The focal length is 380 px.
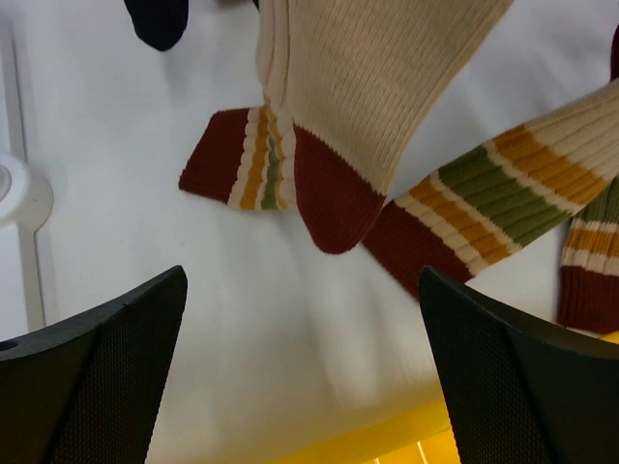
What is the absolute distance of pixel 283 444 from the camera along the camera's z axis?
21.3cm

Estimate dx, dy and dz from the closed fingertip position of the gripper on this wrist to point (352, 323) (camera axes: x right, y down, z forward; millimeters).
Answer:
(30, 38, 88)

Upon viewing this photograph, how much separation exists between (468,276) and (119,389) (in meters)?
0.20

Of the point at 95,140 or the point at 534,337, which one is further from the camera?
the point at 95,140

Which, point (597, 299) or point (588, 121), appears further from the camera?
point (597, 299)

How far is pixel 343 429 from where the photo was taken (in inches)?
8.49

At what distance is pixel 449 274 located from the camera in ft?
0.78

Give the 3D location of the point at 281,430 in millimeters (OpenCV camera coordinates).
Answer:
(-16, 112, 215)

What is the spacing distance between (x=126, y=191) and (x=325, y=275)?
0.504 ft

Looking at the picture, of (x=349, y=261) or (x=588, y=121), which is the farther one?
(x=349, y=261)

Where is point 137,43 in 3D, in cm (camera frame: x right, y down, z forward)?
(-14.8, -16.4, 32.2)

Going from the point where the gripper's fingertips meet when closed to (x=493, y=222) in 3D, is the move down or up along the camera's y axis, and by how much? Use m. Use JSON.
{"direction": "up", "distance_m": 0.025}

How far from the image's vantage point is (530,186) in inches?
7.25

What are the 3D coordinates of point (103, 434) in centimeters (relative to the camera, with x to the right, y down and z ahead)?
(-4.9, 4.8, 8.9)

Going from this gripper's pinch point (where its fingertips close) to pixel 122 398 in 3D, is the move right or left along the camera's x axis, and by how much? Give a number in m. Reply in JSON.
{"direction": "left", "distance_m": 0.046}

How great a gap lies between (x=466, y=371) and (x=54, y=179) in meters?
0.29

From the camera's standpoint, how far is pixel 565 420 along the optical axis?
0.07 metres

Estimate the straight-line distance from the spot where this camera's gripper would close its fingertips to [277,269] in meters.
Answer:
0.10

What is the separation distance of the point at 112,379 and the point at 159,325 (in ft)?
0.10

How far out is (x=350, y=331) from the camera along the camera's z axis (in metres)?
0.24

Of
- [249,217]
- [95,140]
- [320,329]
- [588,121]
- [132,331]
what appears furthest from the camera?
[95,140]

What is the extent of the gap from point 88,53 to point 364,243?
0.920 feet

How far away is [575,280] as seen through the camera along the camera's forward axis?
244 millimetres

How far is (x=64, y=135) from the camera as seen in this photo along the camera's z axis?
0.938 ft

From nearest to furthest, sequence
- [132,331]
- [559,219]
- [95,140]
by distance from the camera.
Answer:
1. [132,331]
2. [559,219]
3. [95,140]

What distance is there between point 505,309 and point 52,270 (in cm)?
26.6

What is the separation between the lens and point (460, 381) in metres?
0.11
